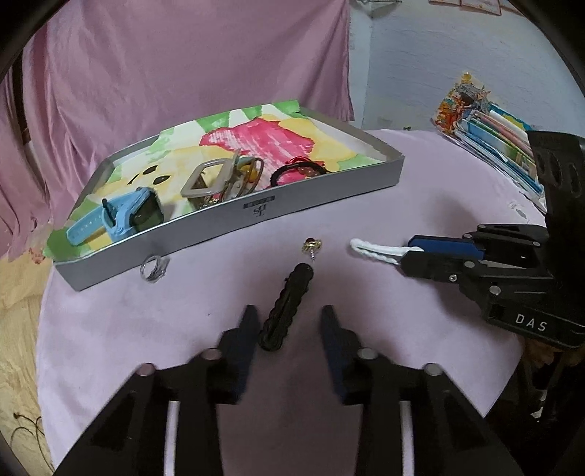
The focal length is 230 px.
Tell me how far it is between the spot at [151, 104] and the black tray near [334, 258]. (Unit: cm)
can't see any black tray
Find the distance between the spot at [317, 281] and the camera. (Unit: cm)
14.4 centimeters
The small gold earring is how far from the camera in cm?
15.5 centimeters
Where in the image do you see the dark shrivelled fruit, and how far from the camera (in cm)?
not in this picture
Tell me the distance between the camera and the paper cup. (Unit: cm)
paper cup not visible
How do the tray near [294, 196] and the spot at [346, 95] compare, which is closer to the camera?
the tray near [294, 196]
